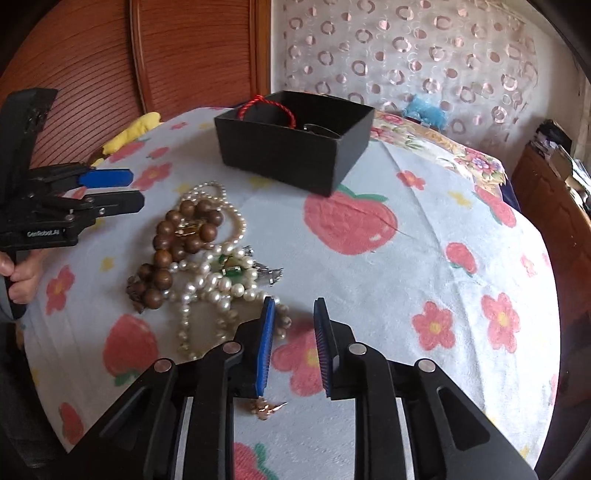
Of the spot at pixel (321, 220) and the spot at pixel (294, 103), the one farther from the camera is the spot at pixel (294, 103).
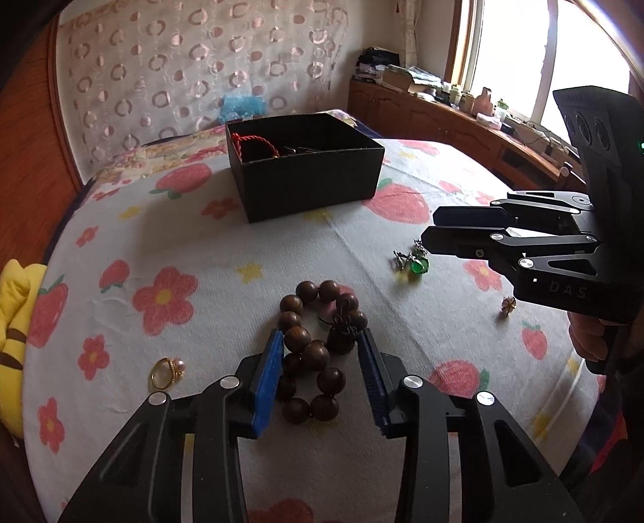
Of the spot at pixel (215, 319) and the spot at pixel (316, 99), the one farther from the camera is the spot at pixel (316, 99).
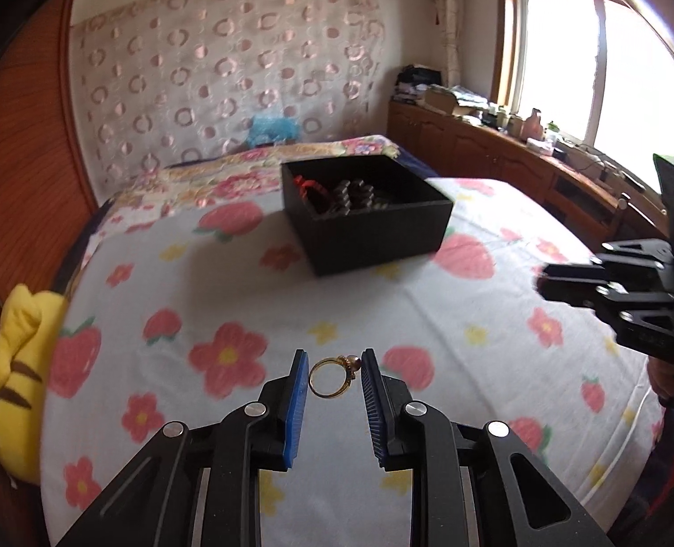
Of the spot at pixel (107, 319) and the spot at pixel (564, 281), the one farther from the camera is the spot at pixel (107, 319).
